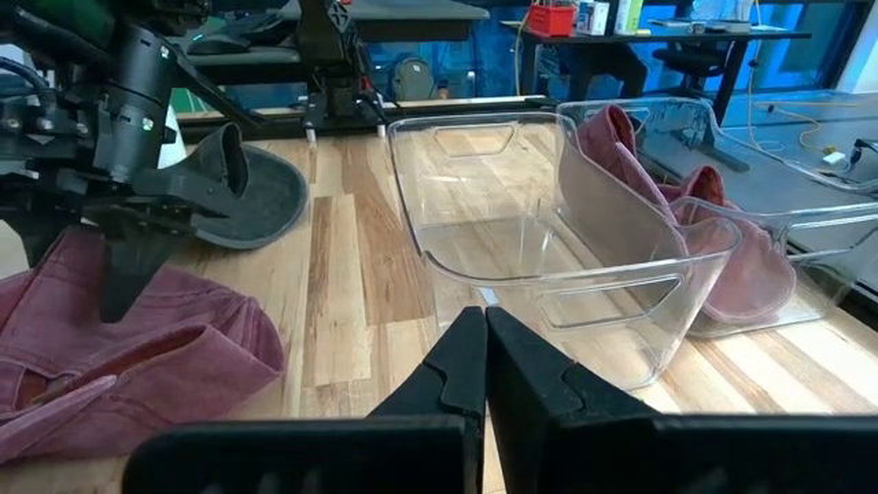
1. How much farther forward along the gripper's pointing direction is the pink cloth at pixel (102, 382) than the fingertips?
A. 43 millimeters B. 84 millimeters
B
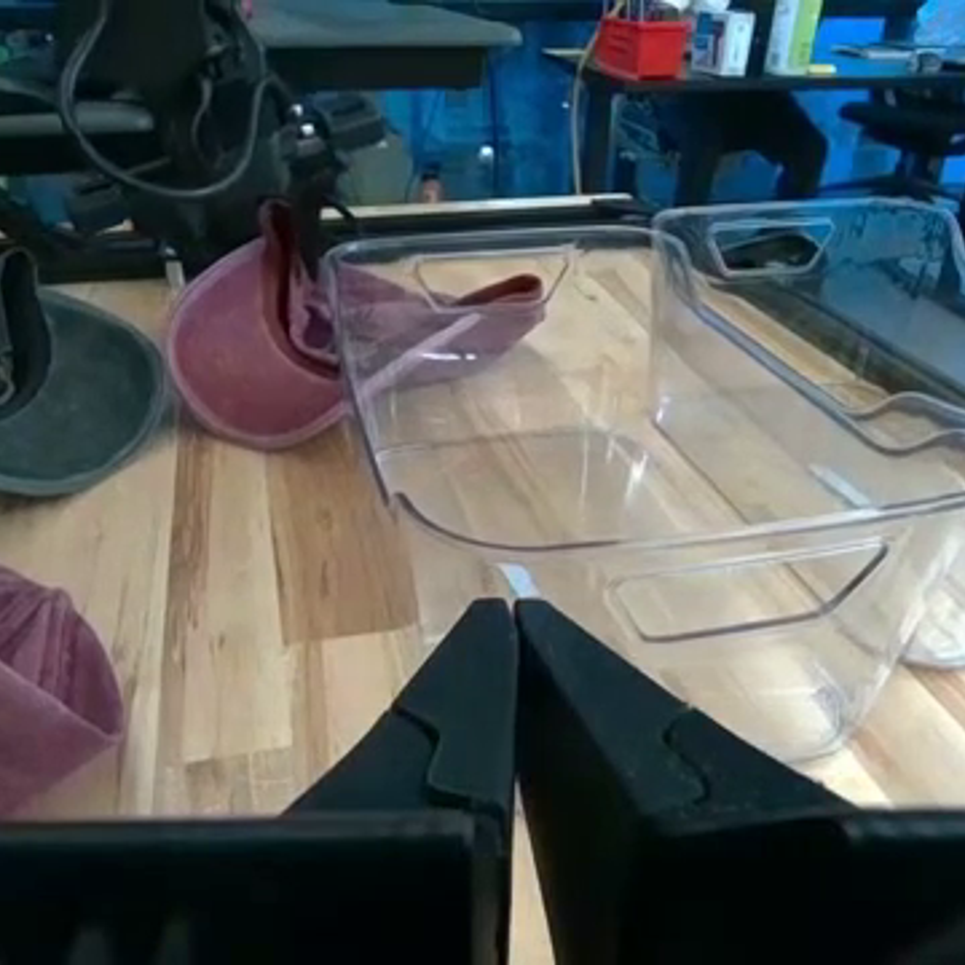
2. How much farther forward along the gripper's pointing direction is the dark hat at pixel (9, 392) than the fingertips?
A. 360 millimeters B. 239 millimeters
A
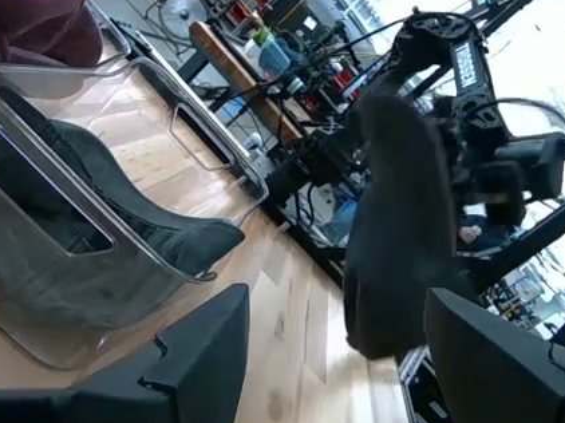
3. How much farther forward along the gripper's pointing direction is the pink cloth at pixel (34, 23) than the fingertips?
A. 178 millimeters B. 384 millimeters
A
